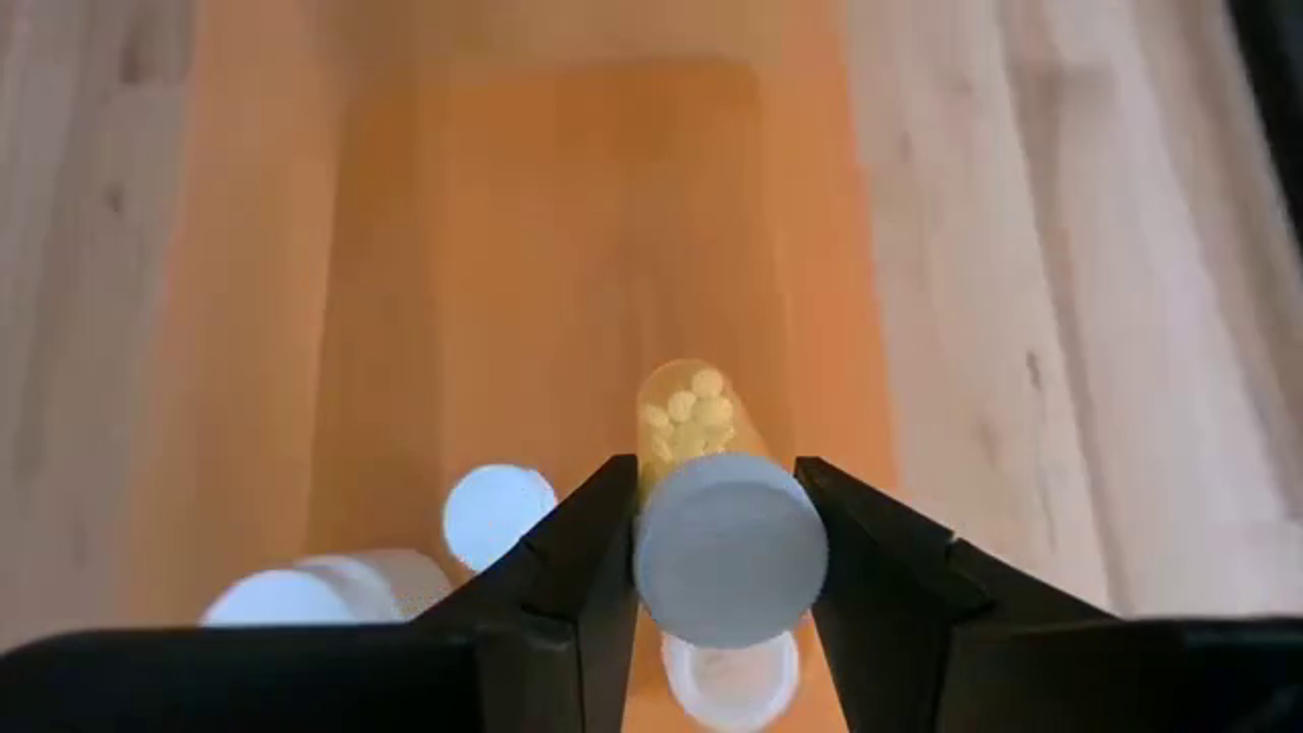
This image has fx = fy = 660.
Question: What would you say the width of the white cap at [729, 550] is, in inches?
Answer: Approx. 1.0 inches.

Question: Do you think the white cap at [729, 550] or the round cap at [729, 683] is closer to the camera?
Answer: The white cap.

